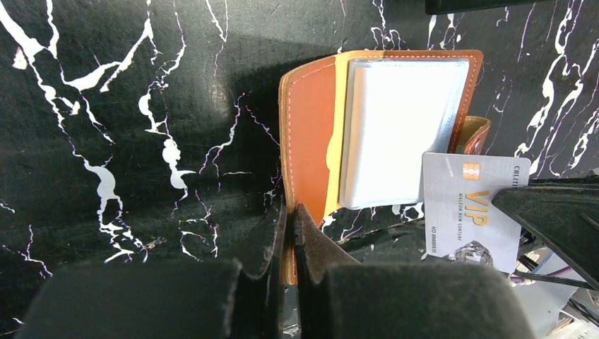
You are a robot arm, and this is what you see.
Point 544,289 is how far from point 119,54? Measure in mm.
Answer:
657 mm
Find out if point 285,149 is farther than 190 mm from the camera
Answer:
no
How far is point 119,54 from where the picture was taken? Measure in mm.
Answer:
127 mm
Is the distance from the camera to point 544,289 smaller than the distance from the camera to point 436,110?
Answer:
no
